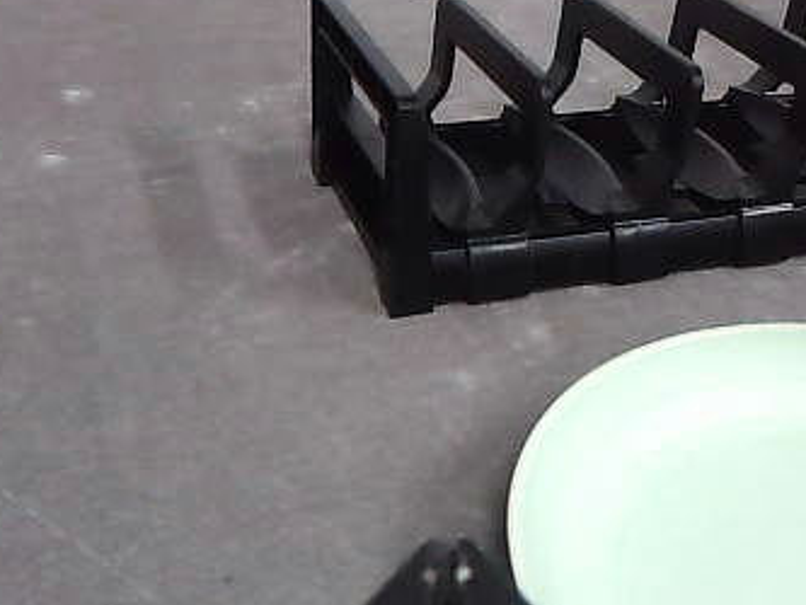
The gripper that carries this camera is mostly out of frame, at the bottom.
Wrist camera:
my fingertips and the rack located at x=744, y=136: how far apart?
~396 mm
